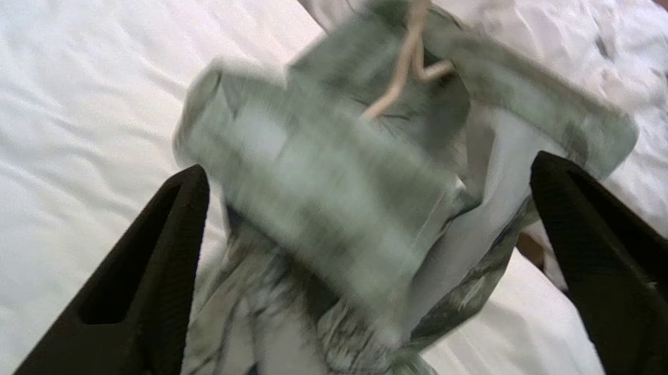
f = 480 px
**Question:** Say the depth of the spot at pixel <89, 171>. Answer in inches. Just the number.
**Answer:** 17.2

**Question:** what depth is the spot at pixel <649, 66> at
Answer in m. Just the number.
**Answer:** 1.082

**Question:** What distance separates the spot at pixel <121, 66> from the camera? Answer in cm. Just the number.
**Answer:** 52.0

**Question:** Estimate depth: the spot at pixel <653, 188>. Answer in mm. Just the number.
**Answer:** 900

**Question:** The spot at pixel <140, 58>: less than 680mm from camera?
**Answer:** yes

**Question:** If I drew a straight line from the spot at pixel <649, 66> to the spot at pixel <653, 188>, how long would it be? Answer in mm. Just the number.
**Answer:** 347

